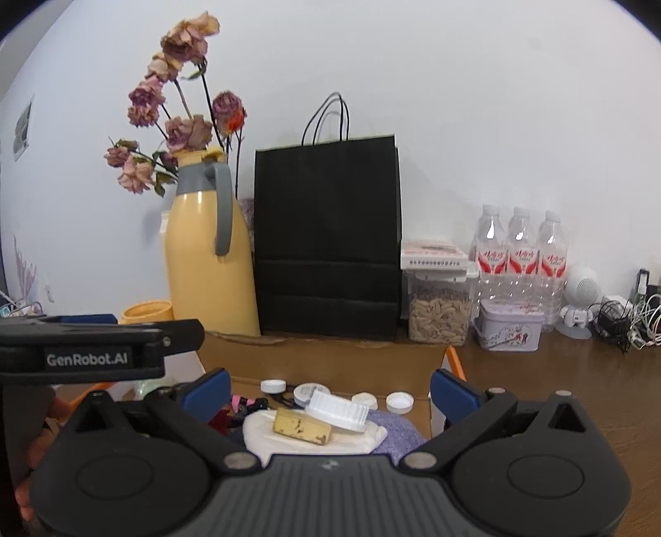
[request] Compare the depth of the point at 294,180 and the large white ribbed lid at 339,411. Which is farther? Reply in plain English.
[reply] The farther one is the point at 294,180.
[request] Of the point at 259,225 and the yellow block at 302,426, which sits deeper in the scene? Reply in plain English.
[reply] Probably the point at 259,225.
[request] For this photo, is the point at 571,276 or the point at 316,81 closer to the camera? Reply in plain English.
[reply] It's the point at 571,276.
